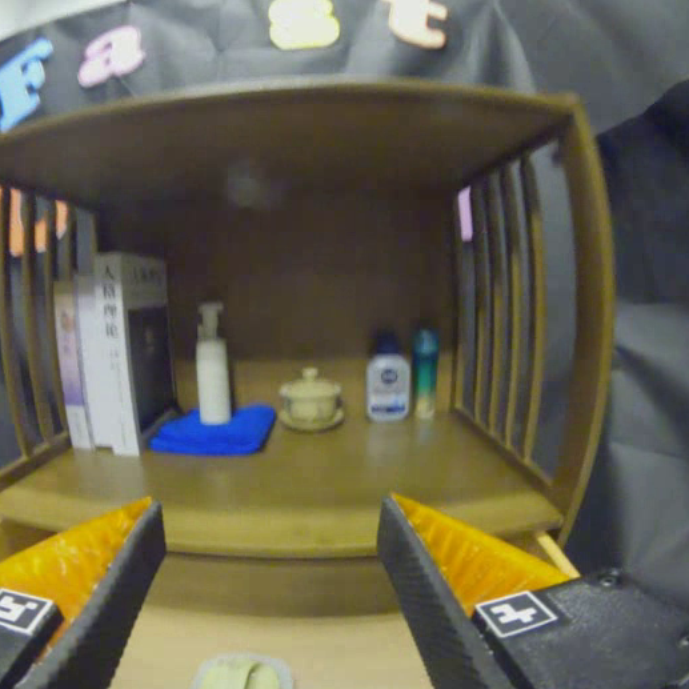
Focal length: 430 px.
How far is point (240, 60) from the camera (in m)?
0.926
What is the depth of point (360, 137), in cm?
34.9
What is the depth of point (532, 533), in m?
0.272
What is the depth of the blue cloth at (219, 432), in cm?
54.3
